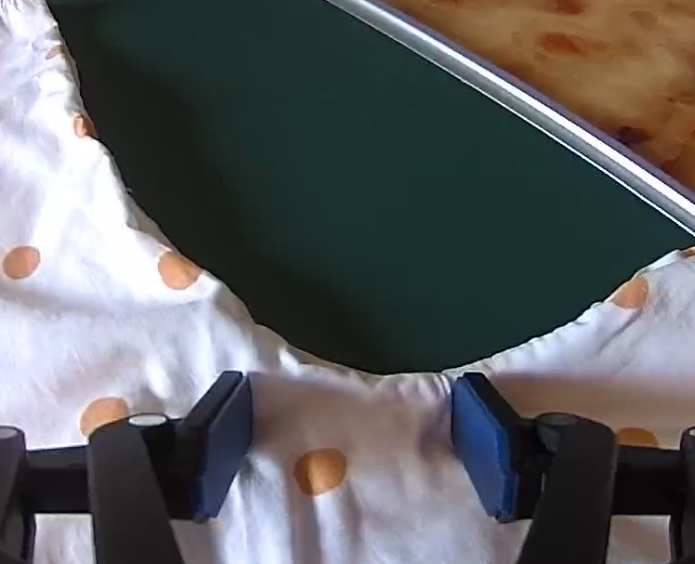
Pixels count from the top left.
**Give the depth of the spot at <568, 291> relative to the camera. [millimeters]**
202

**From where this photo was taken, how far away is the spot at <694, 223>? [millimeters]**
224

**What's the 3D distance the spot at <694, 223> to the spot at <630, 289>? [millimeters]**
78

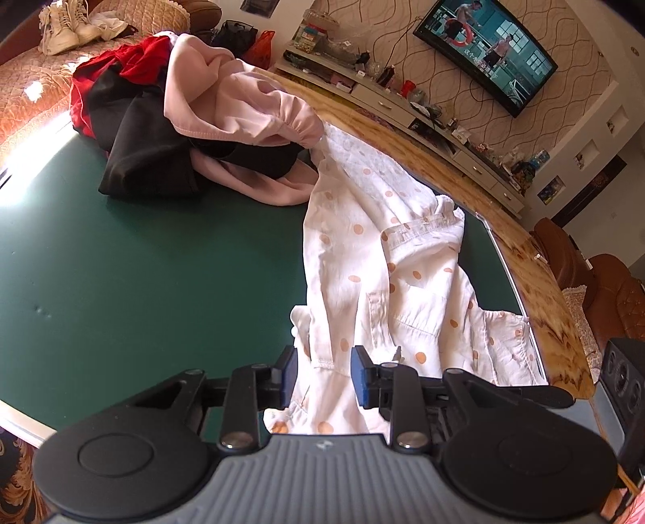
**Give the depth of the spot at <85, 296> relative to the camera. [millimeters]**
176

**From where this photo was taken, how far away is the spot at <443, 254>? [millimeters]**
426

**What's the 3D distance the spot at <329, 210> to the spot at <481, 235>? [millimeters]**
461

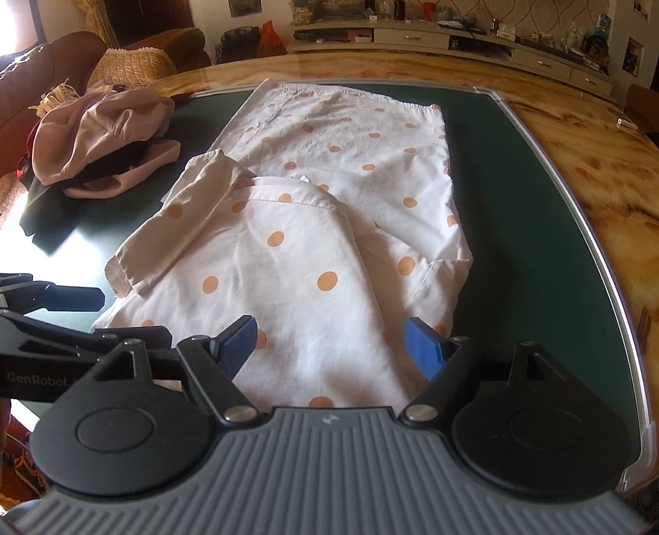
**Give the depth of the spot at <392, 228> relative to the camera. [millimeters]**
246

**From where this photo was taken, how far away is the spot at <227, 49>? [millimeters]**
1665

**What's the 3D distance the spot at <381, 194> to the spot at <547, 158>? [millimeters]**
251

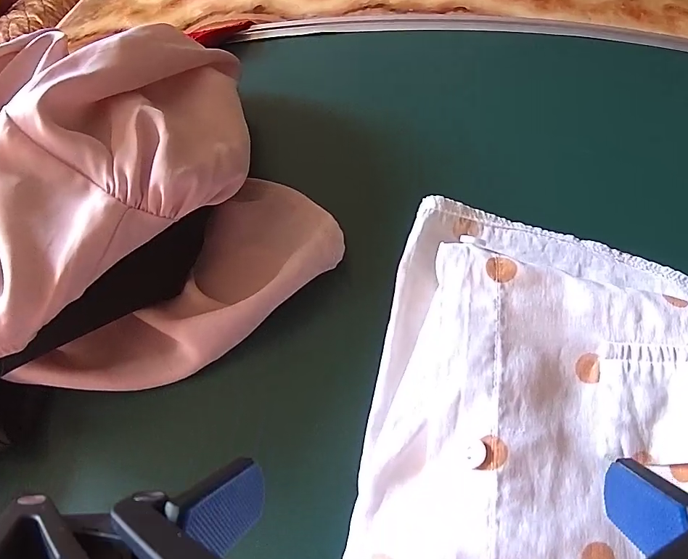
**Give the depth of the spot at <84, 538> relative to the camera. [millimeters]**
85

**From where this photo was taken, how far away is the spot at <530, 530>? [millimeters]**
158

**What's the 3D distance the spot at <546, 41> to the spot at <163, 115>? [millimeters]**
282

